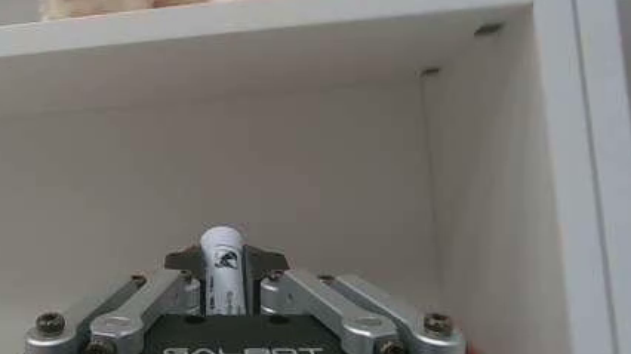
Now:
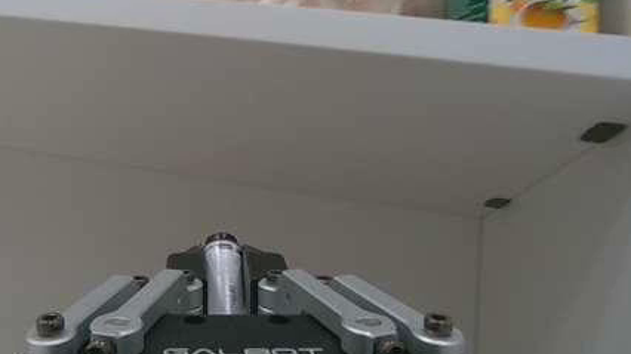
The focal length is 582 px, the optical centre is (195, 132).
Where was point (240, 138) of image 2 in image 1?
[219, 78]
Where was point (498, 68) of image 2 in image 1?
[402, 16]
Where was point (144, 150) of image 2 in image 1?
[139, 97]
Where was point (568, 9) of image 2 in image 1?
out of view
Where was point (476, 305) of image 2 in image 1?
[428, 151]
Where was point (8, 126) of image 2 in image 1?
[19, 106]
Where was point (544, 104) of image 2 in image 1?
[441, 25]
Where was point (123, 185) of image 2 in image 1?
[127, 125]
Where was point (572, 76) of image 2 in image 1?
[454, 10]
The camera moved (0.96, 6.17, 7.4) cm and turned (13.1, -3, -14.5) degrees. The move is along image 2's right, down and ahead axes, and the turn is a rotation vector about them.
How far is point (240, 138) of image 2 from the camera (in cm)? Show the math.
In image 1: (219, 78)
Lens distortion: small
With the camera's turn undone = (219, 78) rotated by (-13.1, 3, 14.5) degrees = (246, 222)
Shift in y = 222 - 138 = 84 px
Pixels from centre = 222 - 132 = 90 px
Depth = (focal length * move down - pixels from centre * move ahead) / shift = (582 * 6.17 - 90 * 7.4) / 84 = (3590.94 - 666) / 84 = 2924.94 / 84 = 34.8 cm
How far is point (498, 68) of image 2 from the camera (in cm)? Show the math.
In image 1: (402, 16)
Lens distortion: small
With the camera's turn undone = (402, 16) rotated by (-13.1, 3, 14.5) degrees = (441, 208)
Shift in y = 208 - 68 = 140 px
Pixels from centre = 208 - 132 = 76 px
Depth = (focal length * move down - pixels from centre * move ahead) / shift = (582 * 6.17 - 76 * 7.4) / 140 = (3590.94 - 562.4) / 140 = 3028.54 / 140 = 21.6 cm
